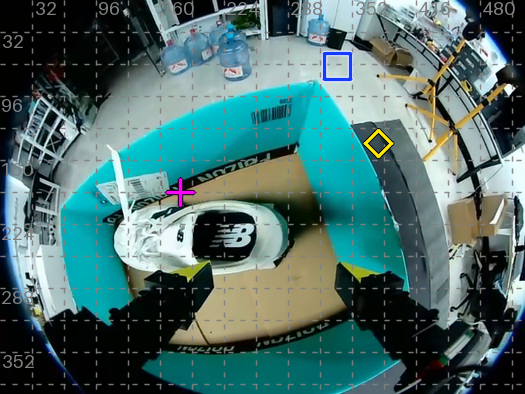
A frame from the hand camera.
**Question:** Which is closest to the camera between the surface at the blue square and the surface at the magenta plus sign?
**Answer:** the surface at the magenta plus sign

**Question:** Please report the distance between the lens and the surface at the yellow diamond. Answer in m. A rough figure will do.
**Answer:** around 0.29 m

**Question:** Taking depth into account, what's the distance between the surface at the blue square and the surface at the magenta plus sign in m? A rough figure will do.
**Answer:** around 2.03 m

